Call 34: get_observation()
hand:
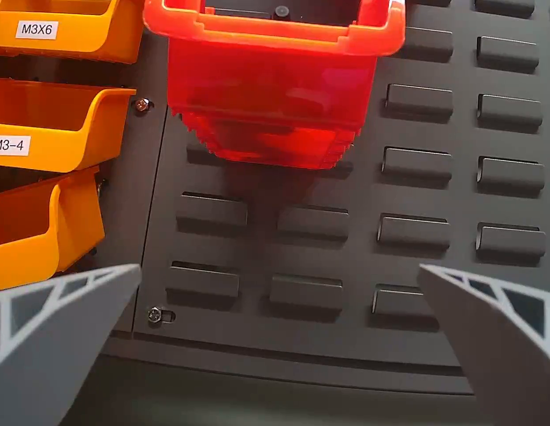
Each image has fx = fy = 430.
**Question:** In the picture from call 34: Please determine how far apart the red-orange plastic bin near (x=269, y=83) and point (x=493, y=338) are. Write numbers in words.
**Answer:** twelve centimetres

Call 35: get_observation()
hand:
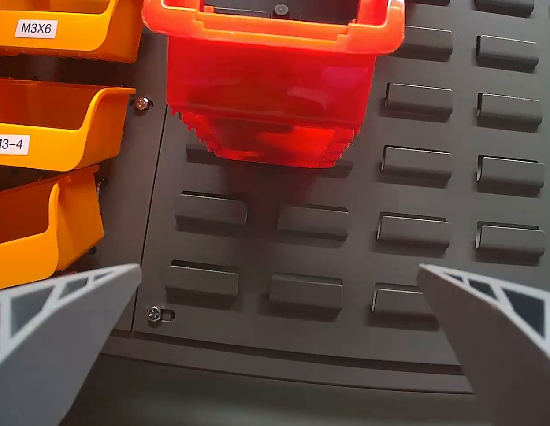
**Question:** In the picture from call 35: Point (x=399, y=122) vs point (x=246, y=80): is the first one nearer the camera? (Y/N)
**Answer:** N

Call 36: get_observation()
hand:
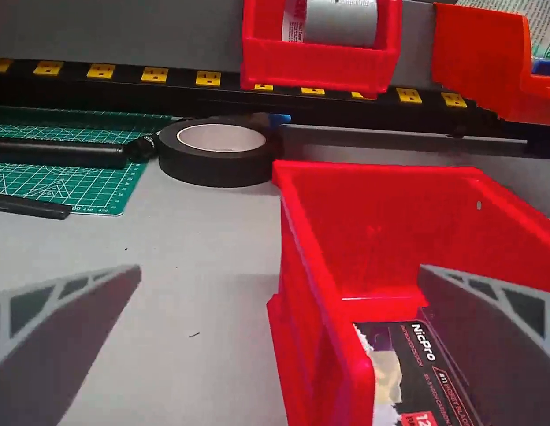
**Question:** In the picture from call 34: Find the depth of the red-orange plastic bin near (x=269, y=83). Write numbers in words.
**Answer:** seventeen centimetres

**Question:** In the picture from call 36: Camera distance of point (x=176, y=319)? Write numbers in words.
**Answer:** twenty-one centimetres

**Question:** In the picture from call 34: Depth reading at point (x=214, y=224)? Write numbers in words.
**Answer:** thirty-one centimetres

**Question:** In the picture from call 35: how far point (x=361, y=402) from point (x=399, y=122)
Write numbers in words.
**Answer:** twenty centimetres

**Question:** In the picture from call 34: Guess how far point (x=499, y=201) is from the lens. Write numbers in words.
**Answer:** thirty-one centimetres

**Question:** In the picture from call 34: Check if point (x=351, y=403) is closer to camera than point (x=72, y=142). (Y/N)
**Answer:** N

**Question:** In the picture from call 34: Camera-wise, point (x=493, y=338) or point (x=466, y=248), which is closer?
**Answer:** point (x=493, y=338)

